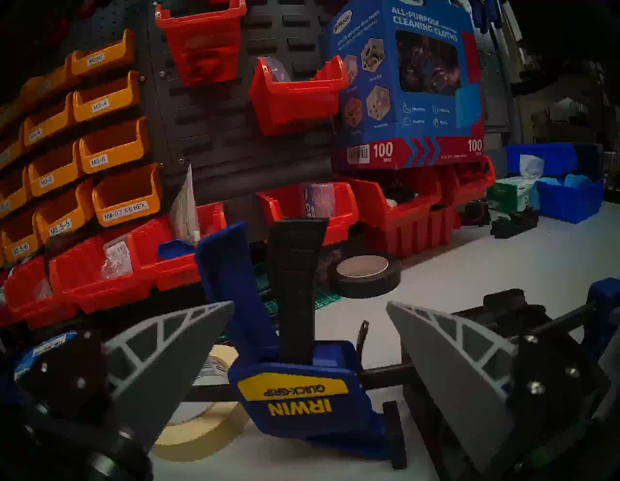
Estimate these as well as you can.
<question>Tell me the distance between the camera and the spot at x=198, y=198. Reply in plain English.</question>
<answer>I'd estimate 409 millimetres.</answer>
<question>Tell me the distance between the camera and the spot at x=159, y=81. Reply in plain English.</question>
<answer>I'd estimate 332 millimetres.</answer>
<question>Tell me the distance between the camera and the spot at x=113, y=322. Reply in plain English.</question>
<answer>I'd estimate 351 millimetres.</answer>
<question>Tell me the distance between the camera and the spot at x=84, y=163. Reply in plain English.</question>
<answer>I'd estimate 261 millimetres.</answer>
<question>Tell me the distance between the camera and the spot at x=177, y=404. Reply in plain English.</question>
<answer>I'd estimate 68 millimetres.</answer>
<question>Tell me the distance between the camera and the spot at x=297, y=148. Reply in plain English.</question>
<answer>I'd estimate 436 millimetres.</answer>
